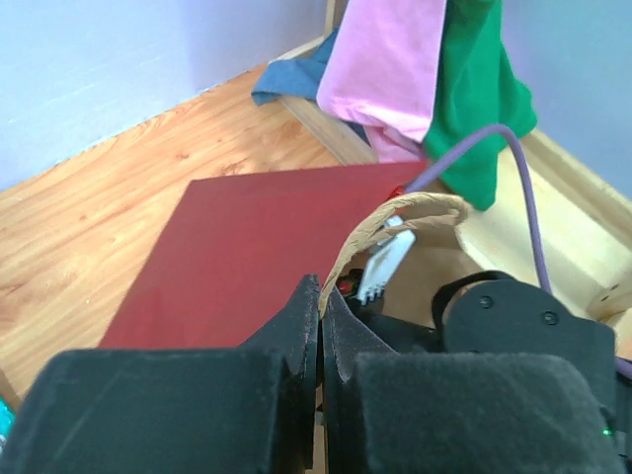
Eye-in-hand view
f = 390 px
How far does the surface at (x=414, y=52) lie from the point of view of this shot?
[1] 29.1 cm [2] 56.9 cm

1

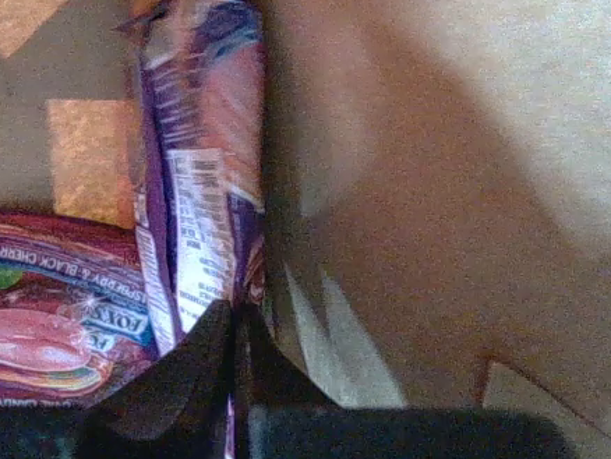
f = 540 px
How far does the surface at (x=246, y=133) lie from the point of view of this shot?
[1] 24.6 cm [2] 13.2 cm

2

